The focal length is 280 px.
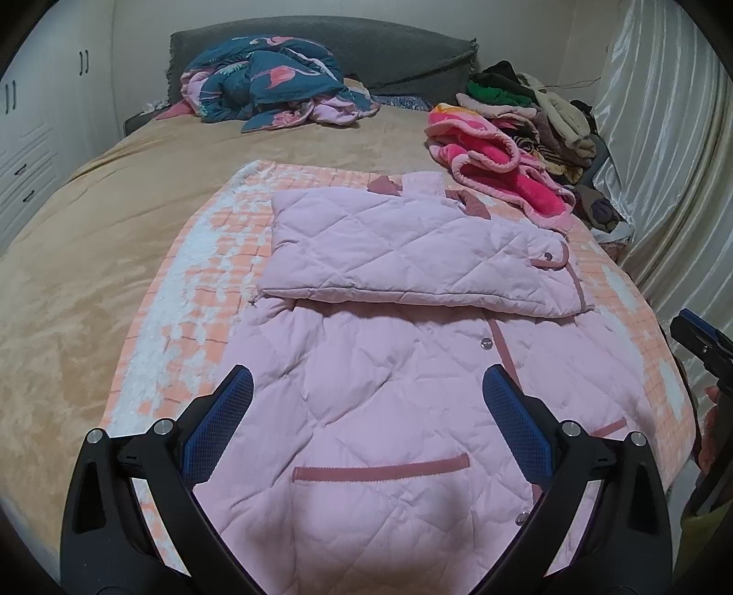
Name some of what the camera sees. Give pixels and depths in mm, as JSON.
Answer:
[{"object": "checked blanket", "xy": [192, 293], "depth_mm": 313}, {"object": "pink jacket", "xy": [390, 366], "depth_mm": 265}]

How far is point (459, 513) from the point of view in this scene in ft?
0.555

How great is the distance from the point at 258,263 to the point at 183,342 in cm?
15.4

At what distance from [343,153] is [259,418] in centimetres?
70.6

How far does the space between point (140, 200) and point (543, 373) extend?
2.662ft

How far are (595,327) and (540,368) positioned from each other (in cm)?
15.5

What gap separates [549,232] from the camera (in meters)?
0.440

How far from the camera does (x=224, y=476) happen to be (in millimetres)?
160

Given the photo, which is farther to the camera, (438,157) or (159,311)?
(438,157)

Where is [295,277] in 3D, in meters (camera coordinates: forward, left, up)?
(0.276, 0.071, 0.014)

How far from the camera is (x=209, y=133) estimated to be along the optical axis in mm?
830

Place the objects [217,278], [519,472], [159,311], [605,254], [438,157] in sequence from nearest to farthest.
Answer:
1. [519,472]
2. [159,311]
3. [217,278]
4. [605,254]
5. [438,157]

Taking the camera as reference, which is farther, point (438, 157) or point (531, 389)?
point (438, 157)

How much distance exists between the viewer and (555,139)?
1245 mm

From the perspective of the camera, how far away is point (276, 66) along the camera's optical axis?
0.798m

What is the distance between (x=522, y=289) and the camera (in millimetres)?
315

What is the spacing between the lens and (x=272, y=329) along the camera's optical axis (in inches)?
9.75

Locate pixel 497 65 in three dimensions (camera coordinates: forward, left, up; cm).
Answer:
(132.8, -91.4, 157.3)
